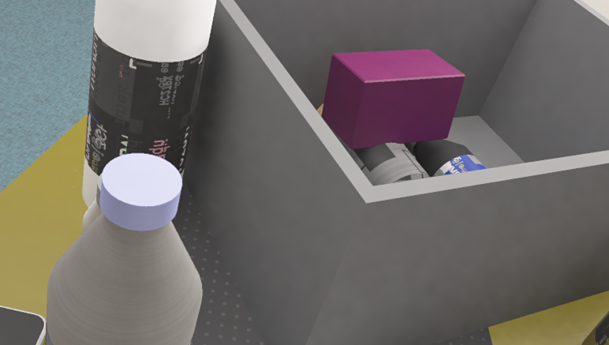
The block at x=390, y=97 is it farther from camera than the bottle at x=126, y=275? Answer yes or no. Answer: yes
the depth at point x=86, y=34 in metres? Just the number. Answer: 1.997
which one is more distant point x=598, y=163 or point x=600, y=303 Answer: point x=600, y=303
what depth is point x=535, y=155 at
Give it in metres. Just the number. Answer: 0.720
Figure out whether point x=591, y=52 or point x=99, y=16 is nearer the camera. Answer: point x=99, y=16
